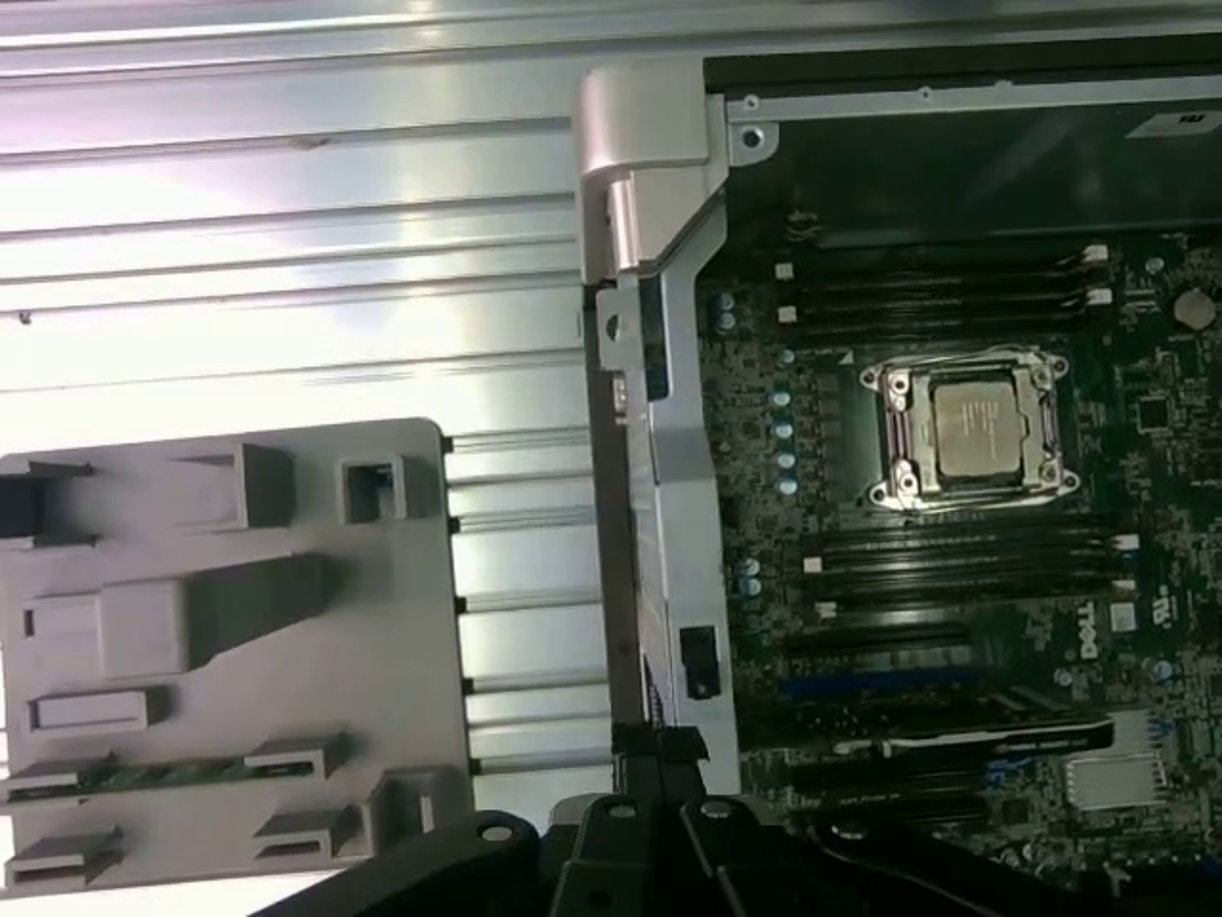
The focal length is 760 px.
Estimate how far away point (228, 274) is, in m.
0.375
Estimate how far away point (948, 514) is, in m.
0.358
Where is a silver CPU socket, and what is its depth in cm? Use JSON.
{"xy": [969, 419], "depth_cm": 35.4}
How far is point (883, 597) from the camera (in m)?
0.356
